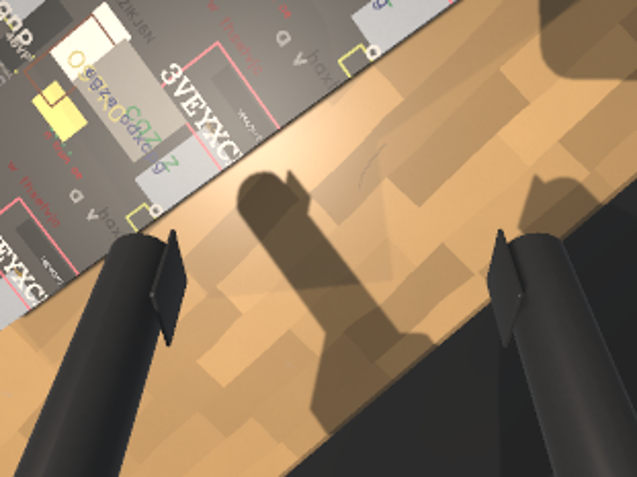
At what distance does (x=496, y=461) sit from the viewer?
0.249 meters

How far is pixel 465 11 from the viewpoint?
0.138 m

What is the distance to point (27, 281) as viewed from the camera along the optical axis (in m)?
0.162

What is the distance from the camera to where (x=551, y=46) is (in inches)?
5.41

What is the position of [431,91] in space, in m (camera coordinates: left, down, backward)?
(-0.029, -0.038, -0.144)

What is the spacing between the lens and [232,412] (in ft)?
0.578

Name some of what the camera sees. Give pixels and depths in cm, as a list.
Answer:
- book (189, 7): 13.7 cm

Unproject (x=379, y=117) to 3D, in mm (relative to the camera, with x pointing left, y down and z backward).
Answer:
(-16, -31, -147)

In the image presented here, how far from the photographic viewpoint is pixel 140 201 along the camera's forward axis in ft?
0.498

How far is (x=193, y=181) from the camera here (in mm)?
148

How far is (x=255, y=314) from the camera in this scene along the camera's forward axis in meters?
0.167
